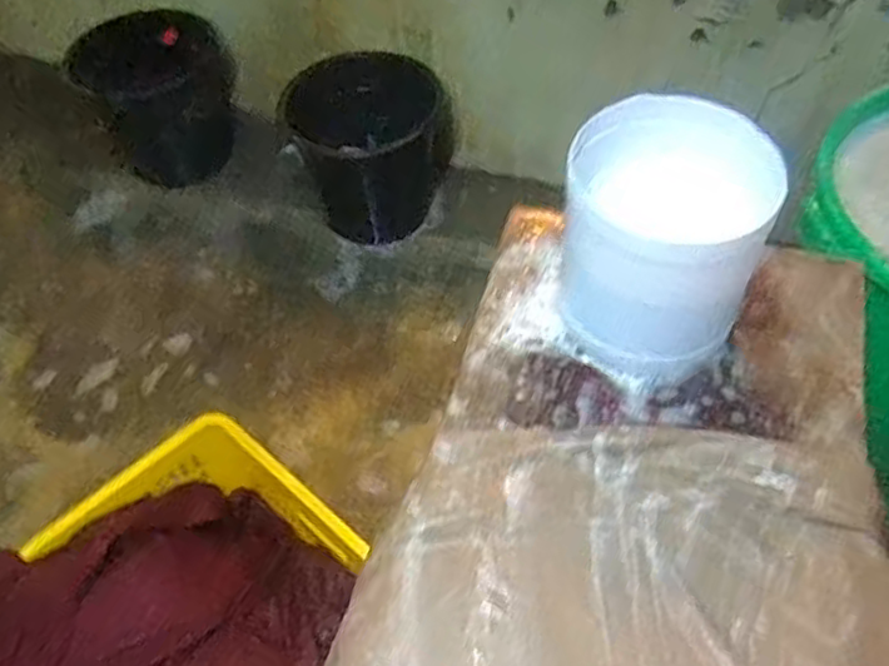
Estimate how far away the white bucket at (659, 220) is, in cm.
63.6
